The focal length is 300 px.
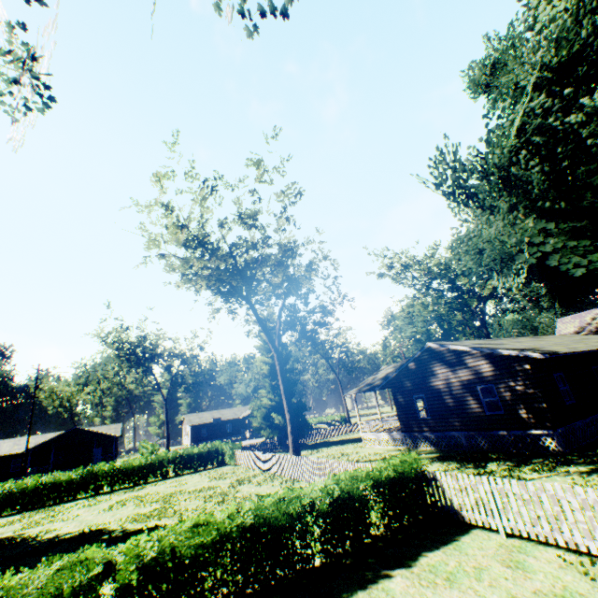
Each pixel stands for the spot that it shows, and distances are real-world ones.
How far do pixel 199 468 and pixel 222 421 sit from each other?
34.0m

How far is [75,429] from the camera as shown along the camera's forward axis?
4462cm

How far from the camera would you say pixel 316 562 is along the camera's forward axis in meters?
8.02

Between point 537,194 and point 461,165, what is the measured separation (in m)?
4.18

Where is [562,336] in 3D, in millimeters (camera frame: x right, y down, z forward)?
(23573, 3391, 26797)

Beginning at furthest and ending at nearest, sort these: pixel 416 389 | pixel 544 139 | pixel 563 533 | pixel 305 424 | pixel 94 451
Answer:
1. pixel 94 451
2. pixel 305 424
3. pixel 416 389
4. pixel 544 139
5. pixel 563 533

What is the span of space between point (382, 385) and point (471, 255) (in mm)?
11737

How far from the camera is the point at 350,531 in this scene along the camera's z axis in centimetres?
777

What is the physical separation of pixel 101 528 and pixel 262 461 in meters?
10.2

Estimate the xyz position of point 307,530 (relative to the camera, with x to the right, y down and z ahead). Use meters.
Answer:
(0.22, 5.81, 7.51)

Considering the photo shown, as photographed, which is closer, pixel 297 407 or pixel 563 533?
pixel 563 533

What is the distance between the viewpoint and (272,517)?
285 inches

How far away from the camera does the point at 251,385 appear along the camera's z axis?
7988 centimetres

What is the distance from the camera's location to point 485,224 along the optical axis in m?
21.4

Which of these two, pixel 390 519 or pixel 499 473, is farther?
pixel 499 473

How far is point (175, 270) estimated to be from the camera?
2570cm

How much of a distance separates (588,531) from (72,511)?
86.1 feet

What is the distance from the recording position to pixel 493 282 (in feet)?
73.9

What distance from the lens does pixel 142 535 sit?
22.0 feet

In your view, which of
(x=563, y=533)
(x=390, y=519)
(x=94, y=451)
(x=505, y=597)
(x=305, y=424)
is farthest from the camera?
(x=94, y=451)

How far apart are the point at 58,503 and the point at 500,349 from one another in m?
33.3

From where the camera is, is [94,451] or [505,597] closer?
[505,597]

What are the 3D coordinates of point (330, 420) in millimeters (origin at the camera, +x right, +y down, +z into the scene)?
(6275, 24256, 59938)
